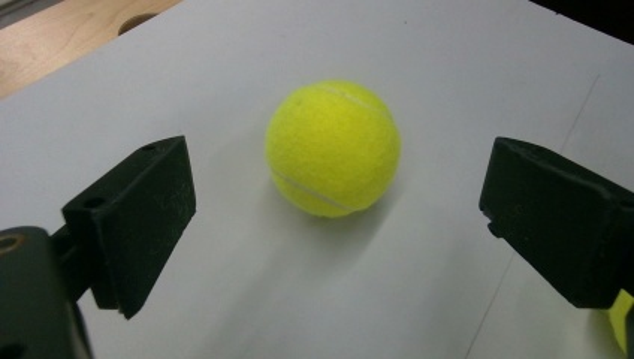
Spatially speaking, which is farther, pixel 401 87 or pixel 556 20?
pixel 556 20

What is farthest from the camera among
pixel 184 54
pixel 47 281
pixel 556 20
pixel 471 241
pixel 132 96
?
pixel 556 20

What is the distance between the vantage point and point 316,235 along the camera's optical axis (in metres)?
0.18

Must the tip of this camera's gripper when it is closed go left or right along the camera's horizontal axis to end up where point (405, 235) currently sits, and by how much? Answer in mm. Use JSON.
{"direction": "right", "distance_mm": 45}

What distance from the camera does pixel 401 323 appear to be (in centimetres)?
15.8

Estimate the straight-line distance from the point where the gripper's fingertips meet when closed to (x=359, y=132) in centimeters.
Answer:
3.3

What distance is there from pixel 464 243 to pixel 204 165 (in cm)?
15.6

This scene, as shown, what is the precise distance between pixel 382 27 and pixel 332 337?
23.6cm

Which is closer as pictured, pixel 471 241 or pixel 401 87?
pixel 471 241

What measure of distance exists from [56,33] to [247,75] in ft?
0.57

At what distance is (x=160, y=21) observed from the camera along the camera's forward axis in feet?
0.82

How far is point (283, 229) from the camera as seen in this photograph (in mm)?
177

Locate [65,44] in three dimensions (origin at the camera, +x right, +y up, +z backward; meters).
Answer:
(-0.203, 0.109, -0.260)

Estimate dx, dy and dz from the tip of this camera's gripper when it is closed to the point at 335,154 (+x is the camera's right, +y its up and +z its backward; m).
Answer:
(0.003, 0.005, -0.025)

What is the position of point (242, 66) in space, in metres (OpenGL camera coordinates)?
(-0.053, 0.082, -0.234)

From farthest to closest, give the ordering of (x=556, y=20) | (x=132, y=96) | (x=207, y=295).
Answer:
1. (x=556, y=20)
2. (x=132, y=96)
3. (x=207, y=295)

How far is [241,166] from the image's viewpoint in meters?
0.19

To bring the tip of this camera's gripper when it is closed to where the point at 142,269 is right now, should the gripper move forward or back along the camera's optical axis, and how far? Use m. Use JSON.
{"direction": "back", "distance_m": 0.036}

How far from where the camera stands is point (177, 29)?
0.25 m

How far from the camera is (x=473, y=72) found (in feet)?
0.82

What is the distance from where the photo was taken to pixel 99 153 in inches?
7.49

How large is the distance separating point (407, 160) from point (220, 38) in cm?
16.7

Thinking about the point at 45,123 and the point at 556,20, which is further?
the point at 556,20

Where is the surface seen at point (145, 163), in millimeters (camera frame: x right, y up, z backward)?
(-41, 4, -77)

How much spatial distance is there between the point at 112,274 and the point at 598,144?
288 millimetres

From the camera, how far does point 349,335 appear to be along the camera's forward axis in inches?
6.04
